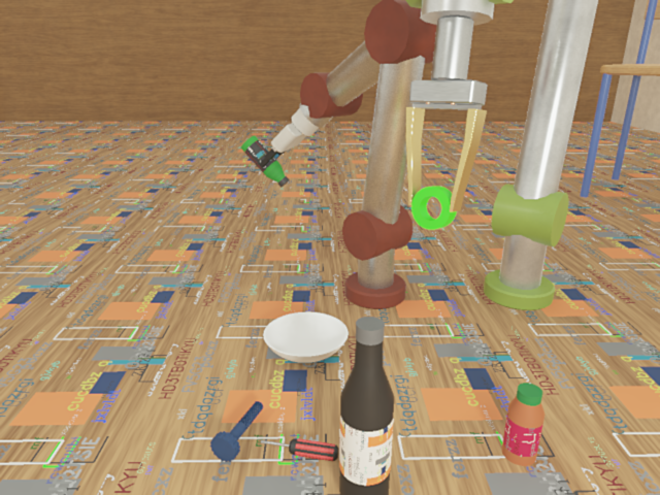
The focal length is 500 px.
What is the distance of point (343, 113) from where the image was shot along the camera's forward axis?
1172 millimetres

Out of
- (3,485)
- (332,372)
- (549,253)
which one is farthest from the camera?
(549,253)

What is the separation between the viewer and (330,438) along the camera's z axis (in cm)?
68.3

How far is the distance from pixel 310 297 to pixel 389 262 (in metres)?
0.189

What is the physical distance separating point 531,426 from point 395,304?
44.7 centimetres

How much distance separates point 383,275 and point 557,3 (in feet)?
1.975

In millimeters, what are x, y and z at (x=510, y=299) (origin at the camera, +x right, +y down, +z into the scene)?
(374, 108, 1026)

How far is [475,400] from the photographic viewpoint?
0.760m

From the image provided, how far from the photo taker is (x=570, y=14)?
0.894m

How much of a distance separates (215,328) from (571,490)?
0.640 meters

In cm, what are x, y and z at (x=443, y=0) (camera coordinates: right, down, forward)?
(12.9, -27.9, 56.1)

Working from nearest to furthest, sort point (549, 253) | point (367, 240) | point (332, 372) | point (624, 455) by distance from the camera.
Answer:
1. point (624, 455)
2. point (332, 372)
3. point (367, 240)
4. point (549, 253)

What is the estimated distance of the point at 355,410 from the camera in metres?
0.529

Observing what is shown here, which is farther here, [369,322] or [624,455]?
[624,455]

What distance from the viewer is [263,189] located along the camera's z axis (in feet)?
6.365

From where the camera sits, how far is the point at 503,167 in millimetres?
2323

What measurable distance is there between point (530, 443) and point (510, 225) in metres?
0.488

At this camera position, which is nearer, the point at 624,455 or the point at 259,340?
the point at 624,455

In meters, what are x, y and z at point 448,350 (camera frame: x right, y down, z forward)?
(0.211, 0.184, 0.889)

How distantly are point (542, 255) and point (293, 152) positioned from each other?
1.849 metres

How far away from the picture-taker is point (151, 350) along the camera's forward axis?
886 millimetres

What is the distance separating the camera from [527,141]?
0.972 meters
